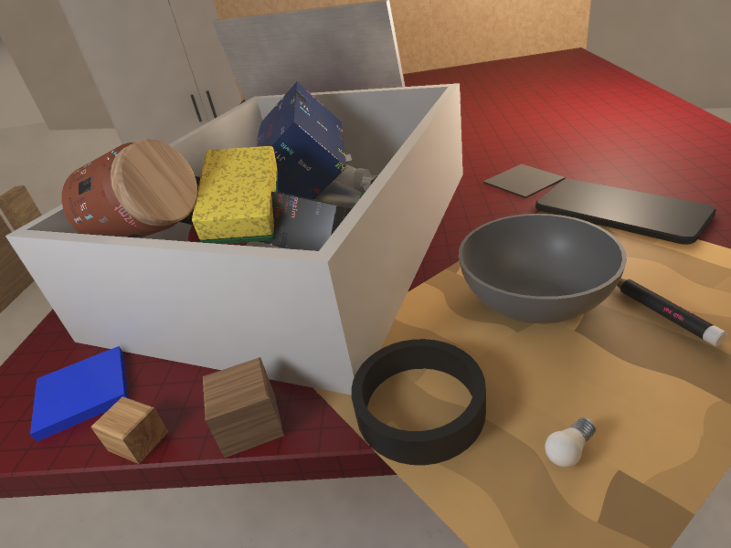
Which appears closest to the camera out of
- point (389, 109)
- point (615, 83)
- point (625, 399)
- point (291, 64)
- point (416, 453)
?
point (416, 453)

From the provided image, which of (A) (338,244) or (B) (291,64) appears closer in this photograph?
(A) (338,244)

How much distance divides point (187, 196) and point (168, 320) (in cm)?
10.4

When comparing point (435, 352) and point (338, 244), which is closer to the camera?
point (338, 244)

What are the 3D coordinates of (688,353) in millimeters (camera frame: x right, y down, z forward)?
(232, 57, 343)

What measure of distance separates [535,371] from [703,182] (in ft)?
1.202

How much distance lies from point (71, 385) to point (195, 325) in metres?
0.125

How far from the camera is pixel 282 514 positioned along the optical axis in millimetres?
1035

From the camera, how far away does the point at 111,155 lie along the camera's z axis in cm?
37.3

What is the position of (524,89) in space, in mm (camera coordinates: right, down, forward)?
(314, -362, 942)

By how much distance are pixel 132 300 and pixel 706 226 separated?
530mm

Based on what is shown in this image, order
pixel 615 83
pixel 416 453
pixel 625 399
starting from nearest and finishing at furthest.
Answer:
pixel 416 453 < pixel 625 399 < pixel 615 83

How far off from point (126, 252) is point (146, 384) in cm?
11.9

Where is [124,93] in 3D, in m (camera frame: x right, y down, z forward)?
(-0.886, -0.664, 1.761)

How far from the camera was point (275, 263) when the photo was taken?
306 mm

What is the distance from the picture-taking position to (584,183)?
56.4 cm

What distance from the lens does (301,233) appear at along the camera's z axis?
1.358 ft

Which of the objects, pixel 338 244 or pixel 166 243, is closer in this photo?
pixel 338 244

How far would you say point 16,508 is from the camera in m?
1.148

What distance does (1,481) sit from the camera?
1.147 ft

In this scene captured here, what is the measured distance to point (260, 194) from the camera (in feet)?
1.364

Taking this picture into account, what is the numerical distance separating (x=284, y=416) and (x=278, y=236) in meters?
0.157

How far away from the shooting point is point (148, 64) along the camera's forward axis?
1.748 metres
